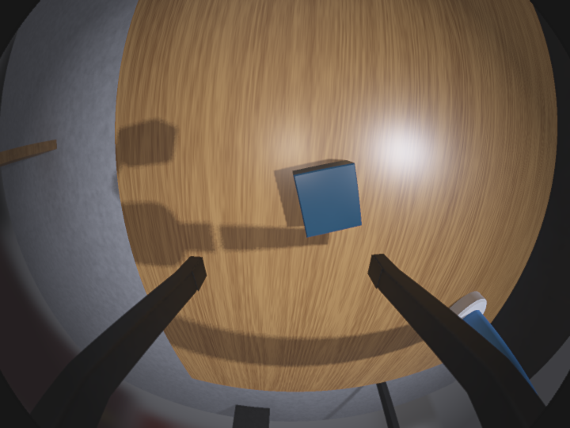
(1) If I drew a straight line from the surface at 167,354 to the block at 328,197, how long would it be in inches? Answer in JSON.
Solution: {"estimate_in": 90.9}
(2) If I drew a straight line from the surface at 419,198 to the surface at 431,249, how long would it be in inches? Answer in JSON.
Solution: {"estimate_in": 2.1}
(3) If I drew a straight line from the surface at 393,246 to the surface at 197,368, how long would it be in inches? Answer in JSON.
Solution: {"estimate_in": 12.3}
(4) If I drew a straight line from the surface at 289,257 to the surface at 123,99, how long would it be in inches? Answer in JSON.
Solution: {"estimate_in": 7.1}
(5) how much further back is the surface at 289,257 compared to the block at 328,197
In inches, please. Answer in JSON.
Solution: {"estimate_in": 1.4}
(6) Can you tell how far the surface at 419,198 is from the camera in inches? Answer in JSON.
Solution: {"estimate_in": 5.1}
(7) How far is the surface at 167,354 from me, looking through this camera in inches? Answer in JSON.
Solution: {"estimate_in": 57.2}
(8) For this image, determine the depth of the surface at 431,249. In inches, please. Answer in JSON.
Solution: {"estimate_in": 5.7}
